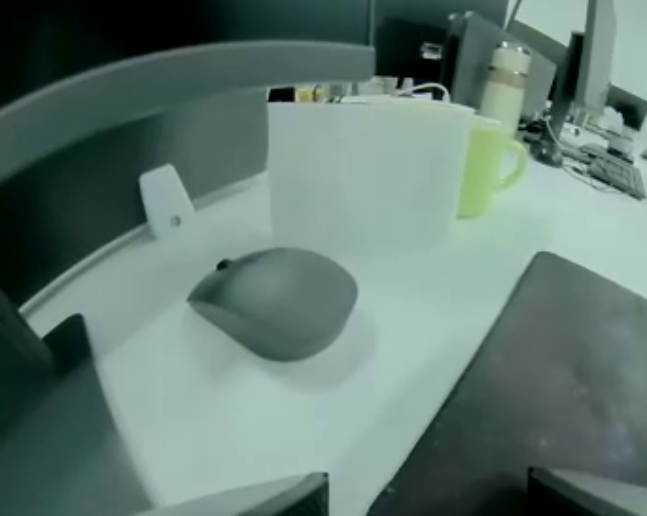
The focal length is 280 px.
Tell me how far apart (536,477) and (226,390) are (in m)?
0.144

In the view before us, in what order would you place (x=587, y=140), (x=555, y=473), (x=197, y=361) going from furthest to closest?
1. (x=587, y=140)
2. (x=197, y=361)
3. (x=555, y=473)

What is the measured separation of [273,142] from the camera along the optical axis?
0.652ft

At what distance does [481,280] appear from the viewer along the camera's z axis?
17.8 centimetres

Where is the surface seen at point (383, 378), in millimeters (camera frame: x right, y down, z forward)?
(26, 58, 127)

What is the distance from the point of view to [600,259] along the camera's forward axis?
0.619 feet

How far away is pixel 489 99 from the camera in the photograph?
1.645 ft

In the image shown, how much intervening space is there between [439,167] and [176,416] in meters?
0.215

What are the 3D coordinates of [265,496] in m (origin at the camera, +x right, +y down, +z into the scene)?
(-0.025, 0.074, 0.077)

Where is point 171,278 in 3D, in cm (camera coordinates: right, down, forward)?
(-11.5, 1.1, 22.3)

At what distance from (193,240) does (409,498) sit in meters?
0.255

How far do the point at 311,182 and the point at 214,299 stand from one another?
0.095 m

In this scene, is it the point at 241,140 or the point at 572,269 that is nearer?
the point at 572,269

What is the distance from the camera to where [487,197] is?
24.8cm

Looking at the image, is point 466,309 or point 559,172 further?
point 559,172

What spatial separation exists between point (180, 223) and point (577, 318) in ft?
1.136

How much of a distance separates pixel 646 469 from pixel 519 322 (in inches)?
4.34

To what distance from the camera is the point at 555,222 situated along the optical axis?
0.248 meters

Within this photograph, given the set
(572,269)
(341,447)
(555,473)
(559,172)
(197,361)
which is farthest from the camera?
(559,172)

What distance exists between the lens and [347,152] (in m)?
0.183

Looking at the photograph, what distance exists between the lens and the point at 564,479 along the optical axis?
5.4 centimetres

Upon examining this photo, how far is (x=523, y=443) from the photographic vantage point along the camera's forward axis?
0.267ft

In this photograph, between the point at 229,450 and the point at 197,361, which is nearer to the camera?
the point at 229,450
